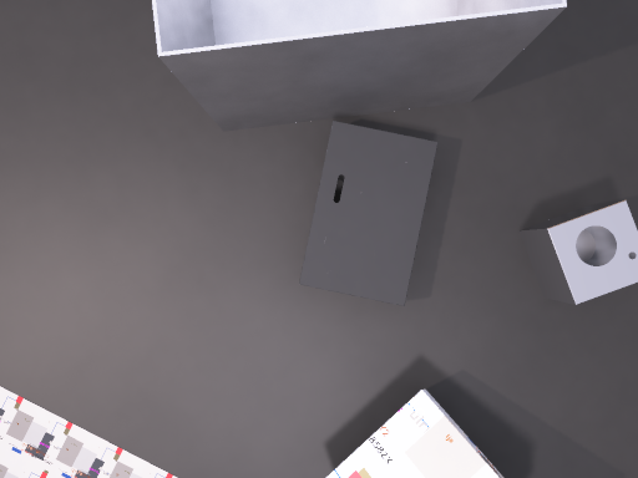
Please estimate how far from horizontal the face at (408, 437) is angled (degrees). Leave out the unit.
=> 23
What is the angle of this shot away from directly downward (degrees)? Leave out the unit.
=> 1
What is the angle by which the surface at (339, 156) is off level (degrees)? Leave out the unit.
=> 0
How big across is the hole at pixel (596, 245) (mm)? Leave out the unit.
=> 29
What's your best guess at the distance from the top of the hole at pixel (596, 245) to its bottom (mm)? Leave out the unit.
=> 25
